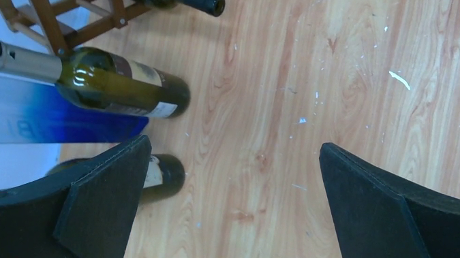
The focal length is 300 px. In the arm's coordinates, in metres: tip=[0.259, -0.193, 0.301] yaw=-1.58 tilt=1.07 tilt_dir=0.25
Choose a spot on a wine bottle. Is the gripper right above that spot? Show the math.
Wine bottle: pixel (165, 174)
Where the gripper would land: (323, 150)
Gap right in the picture ~ -0.218 m
Gap up in the picture ~ -0.040 m
Picture right, in the arm's axes = (cos(yaw), sin(yaw)) = (cos(-1.58), sin(-1.58)) = (-0.009, -1.000)
Picture up, in the arm's axes = (-sin(yaw), cos(yaw)) = (1.000, -0.009)
Move = gap right * picture right + gap up * picture up = -0.218 * (-0.009, -1.000) + (-0.040) * (1.000, -0.009) = (-0.038, 0.218) m
New position = tip + move = (0.259, -0.193) + (-0.038, 0.218) = (0.221, 0.025) m
Distance to move = sqrt((-0.038)**2 + 0.218**2) = 0.221 m
Lined up (within 0.02 m)? 0.221 >= 0.02, so no
